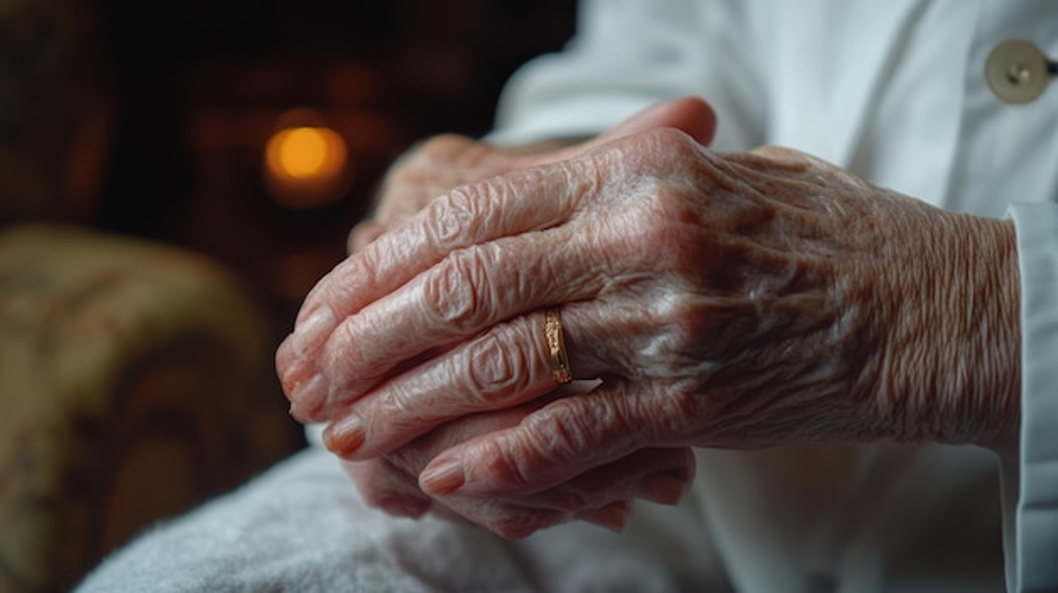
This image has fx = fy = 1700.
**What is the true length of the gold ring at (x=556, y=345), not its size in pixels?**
1.9 cm

